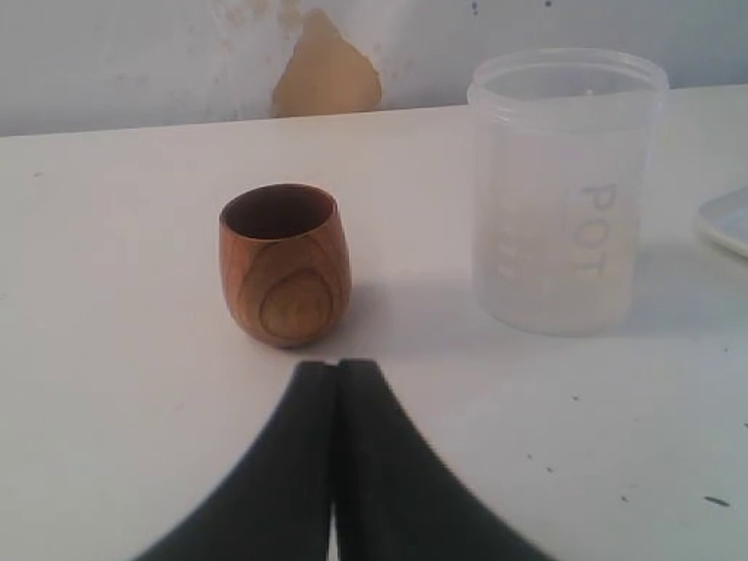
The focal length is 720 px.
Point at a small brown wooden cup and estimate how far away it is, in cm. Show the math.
Position in the image: (285, 265)
Edge pixels: (275, 184), (294, 348)
Span in the image = √((294 - 275)² + (348 - 184)²) = 165 px
Physical span ≈ 9.4 cm
Distance from the camera = focal length · physical span / span in the image = 720 · 9.4 / 165 = 41.0 cm
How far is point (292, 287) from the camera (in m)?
0.379
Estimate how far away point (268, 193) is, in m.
0.416
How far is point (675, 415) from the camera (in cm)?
34.7
